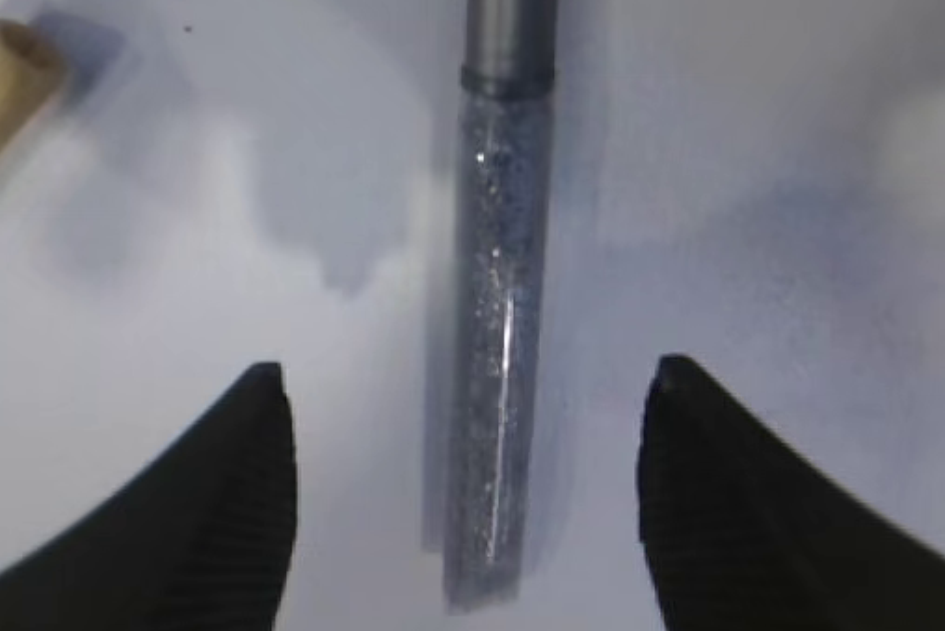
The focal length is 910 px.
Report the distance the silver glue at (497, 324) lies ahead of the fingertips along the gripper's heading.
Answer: Approx. 2.0 centimetres.
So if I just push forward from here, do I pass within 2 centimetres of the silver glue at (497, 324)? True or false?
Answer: True.
